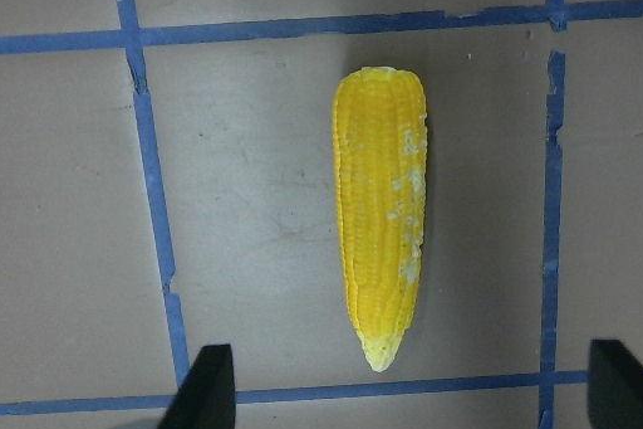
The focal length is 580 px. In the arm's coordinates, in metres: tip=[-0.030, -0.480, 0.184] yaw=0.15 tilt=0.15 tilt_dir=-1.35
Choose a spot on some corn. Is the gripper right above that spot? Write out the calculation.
Corn: pixel (378, 106)
Where the gripper would land: (382, 186)
Offset right in the picture ≈ -0.002 m
Offset up in the picture ≈ 0.042 m
Picture right, in the arm's axes = (cos(yaw), sin(yaw)) = (cos(0.15), sin(0.15)) = (0.989, 0.149)
Picture up, in the arm's axes = (-sin(yaw), cos(yaw)) = (-0.149, 0.989)
Move = offset right * picture right + offset up * picture up = -0.002 * (0.989, 0.149) + 0.042 * (-0.149, 0.989) = (-0.008, 0.041) m
New position = tip + move = (-0.030, -0.480) + (-0.008, 0.041) = (-0.038, -0.439) m
Length of the move = sqrt((-0.008)^2 + 0.041^2) = 0.042 m
Lined up (within 0.02 m)? 0.042 >= 0.02, so no
